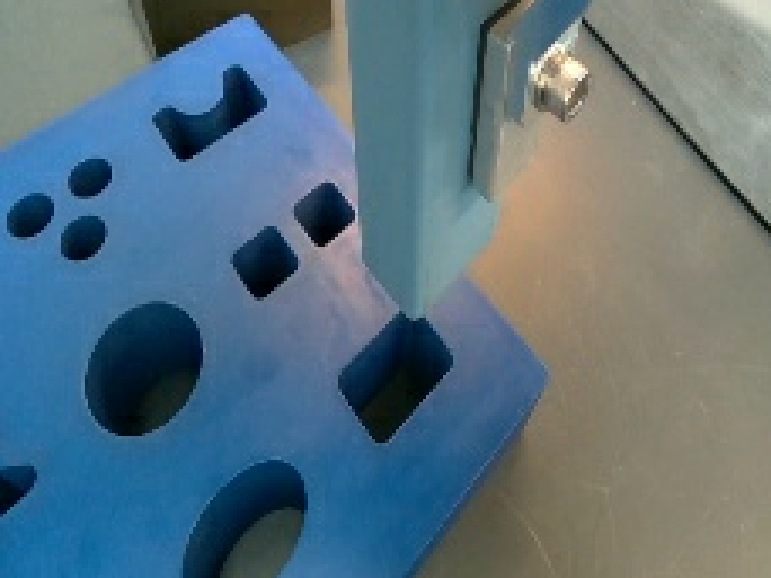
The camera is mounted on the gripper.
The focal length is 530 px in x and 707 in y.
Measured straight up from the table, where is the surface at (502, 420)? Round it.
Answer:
2 inches
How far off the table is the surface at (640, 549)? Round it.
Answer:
0 inches
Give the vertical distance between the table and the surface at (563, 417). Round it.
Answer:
0 inches
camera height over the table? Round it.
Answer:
10 inches
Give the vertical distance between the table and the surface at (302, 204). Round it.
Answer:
2 inches
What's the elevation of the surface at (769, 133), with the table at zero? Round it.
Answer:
1 inch
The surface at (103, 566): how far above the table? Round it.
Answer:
2 inches
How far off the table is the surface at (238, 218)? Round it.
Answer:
2 inches
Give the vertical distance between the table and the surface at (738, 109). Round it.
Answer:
1 inch
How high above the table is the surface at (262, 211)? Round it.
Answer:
2 inches
